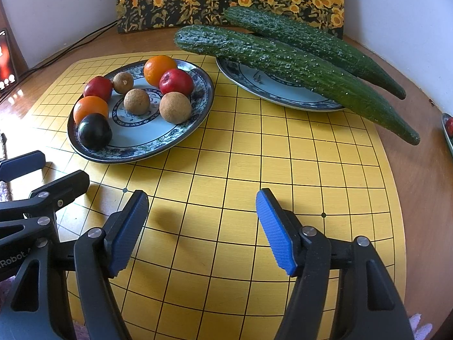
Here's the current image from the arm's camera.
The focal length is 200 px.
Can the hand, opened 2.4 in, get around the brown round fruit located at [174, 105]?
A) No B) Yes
B
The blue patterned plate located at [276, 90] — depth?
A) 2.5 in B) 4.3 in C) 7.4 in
C
